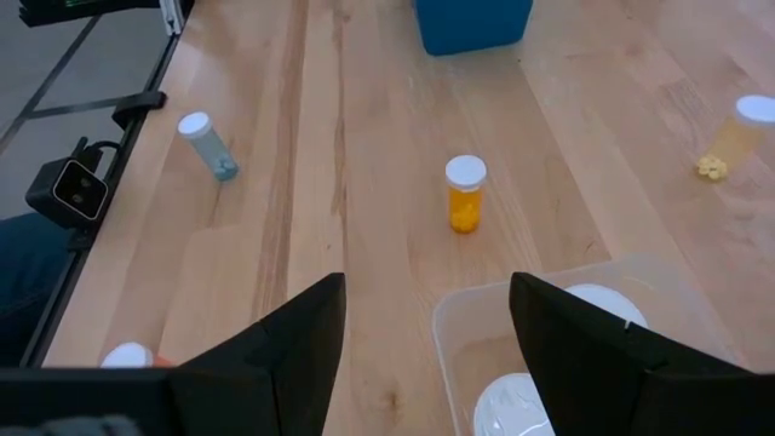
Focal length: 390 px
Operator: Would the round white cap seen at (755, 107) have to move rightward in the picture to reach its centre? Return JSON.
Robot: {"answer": "no"}
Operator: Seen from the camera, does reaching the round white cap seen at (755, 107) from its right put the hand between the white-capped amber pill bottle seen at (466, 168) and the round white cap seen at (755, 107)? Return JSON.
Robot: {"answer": "no"}
